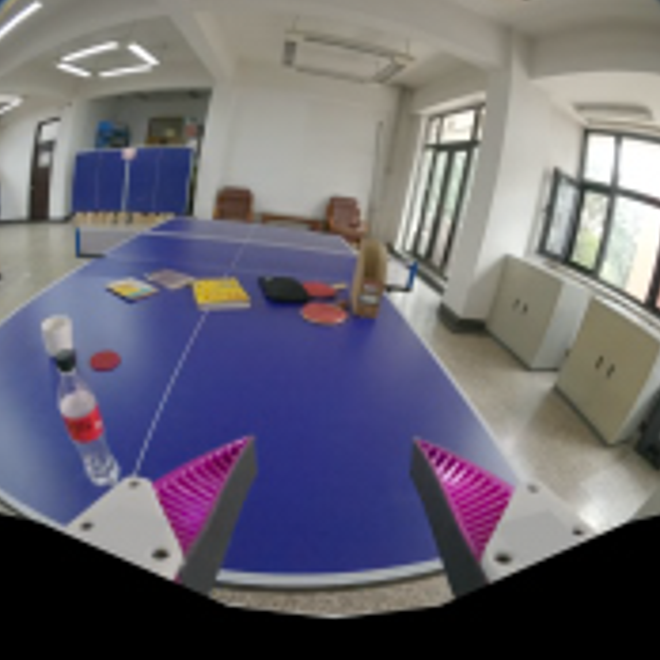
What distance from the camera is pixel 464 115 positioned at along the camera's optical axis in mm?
4306

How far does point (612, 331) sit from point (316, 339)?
7.891 feet

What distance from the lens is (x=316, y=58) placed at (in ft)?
14.580

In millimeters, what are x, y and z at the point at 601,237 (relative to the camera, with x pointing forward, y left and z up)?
(2830, -3254, 1078)

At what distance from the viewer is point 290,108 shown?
545.6cm

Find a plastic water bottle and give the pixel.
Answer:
[85, 438]

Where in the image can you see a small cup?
(62, 343)

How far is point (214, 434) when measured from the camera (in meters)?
0.586

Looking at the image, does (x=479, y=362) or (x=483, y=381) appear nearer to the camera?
(x=483, y=381)

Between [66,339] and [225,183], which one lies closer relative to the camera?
[66,339]

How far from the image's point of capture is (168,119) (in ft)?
22.196

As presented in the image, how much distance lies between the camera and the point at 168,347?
0.826 metres

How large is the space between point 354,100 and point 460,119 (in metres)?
2.318

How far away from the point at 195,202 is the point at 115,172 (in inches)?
87.94

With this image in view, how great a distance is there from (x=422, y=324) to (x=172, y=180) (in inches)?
222.86

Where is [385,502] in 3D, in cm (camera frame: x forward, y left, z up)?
(50.7, -9.3, -29.5)

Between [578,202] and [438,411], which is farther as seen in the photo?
[578,202]

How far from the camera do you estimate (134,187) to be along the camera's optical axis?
5.673 m

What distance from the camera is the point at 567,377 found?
2.351 m
